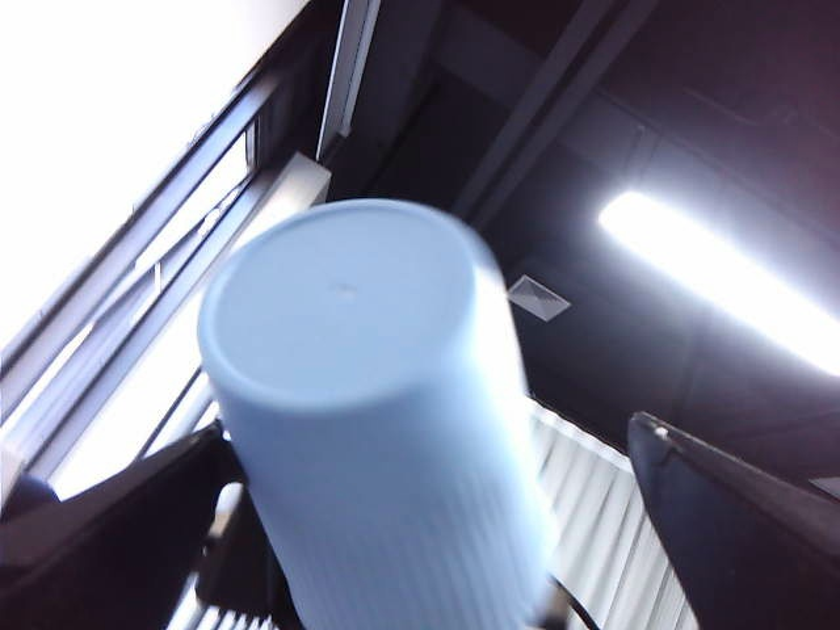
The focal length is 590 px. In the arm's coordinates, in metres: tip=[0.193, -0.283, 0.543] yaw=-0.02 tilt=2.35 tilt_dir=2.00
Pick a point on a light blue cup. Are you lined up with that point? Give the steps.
Light blue cup: pixel (382, 420)
Spot straight below the gripper: (376, 593)
Error right in the picture: about -0.005 m
Error up in the picture: about -0.035 m (measured parallel to the ground, though from here the point appears above the landing spot)
Picture right, in the arm's axes = (cos(yaw), sin(yaw)) = (cos(-0.02), sin(-0.02)) = (1.000, -0.020)
Picture up, in the arm's axes = (-sin(yaw), cos(yaw)) = (0.020, 1.000)
Move = error right * picture right + error up * picture up = -0.005 * (1.000, -0.020) + (-0.035) * (0.020, 1.000) = (-0.006, -0.035) m
New position = tip + move = (0.193, -0.283) + (-0.006, -0.035) = (0.187, -0.318) m
Distance to move = sqrt((-0.006)^2 + (-0.035)^2) = 0.036 m
Lined up (within 0.02 m)? 0.036 >= 0.02, so no
